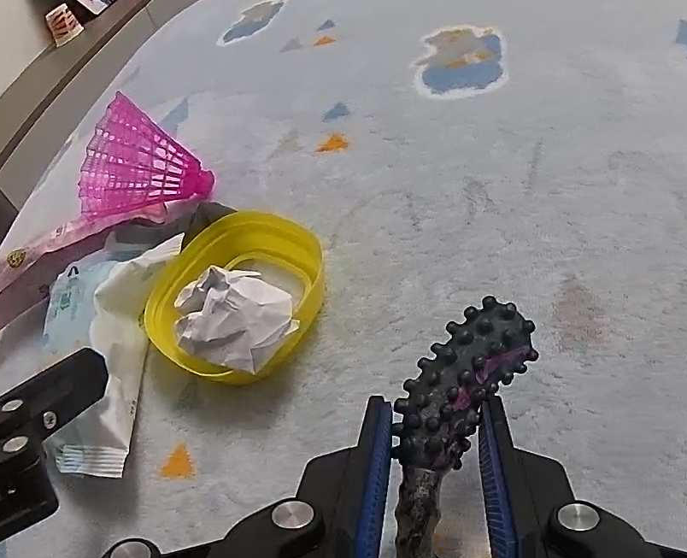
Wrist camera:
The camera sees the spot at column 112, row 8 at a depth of 101.7 centimetres.
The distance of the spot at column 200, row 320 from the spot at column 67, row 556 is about 11.6 centimetres.
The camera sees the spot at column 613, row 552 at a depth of 6.1 centimetres.
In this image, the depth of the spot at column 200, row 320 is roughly 17.9 centimetres.
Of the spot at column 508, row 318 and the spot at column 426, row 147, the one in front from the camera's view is the spot at column 508, row 318.
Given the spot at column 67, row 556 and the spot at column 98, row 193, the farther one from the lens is the spot at column 98, row 193.
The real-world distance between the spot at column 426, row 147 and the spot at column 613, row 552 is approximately 21.1 centimetres.
